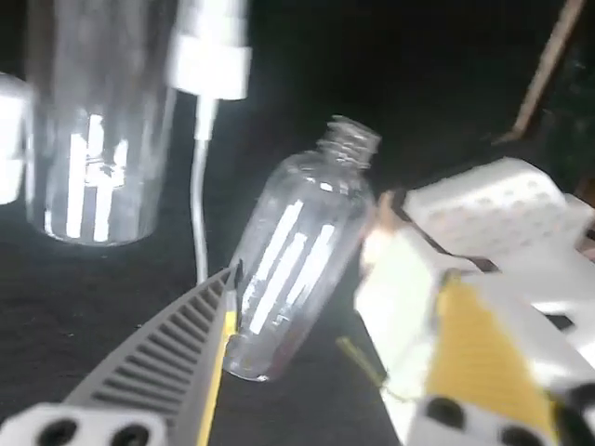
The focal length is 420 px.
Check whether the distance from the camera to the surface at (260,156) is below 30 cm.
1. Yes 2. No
1
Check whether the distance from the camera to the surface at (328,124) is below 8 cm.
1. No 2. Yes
1
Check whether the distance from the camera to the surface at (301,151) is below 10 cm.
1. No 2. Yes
1
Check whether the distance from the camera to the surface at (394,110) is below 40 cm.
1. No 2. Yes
2
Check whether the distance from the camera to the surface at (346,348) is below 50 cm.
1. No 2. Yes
2
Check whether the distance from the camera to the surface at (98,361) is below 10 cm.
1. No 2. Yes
1
